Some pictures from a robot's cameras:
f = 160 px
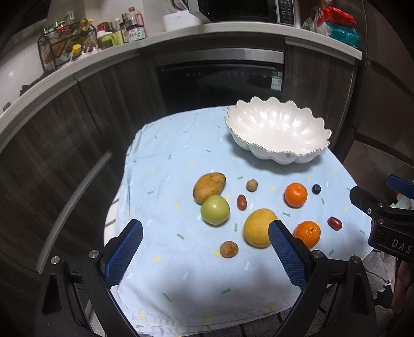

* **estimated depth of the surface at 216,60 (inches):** 20.9
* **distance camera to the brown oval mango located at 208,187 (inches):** 11.0
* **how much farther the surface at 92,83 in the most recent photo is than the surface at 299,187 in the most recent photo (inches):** 5.3
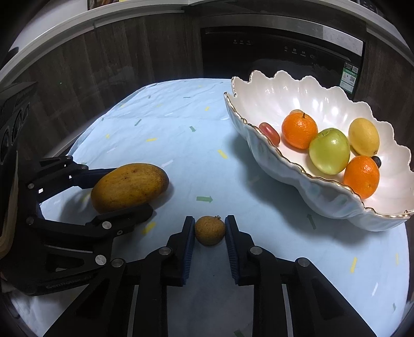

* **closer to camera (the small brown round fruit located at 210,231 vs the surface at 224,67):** small brown round fruit located at 210,231
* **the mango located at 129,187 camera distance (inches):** 4.7
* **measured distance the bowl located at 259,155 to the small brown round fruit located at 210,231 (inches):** 2.5
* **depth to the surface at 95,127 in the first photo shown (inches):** 18.3
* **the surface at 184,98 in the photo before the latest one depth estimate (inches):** 28.4
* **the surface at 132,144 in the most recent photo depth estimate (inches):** 7.8
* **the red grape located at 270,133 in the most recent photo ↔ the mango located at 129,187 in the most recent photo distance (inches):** 6.0
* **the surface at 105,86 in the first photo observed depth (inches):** 17.6
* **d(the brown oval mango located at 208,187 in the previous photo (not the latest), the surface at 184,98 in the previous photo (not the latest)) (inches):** 24.0
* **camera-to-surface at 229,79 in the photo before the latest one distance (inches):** 22.9
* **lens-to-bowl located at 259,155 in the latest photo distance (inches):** 4.4
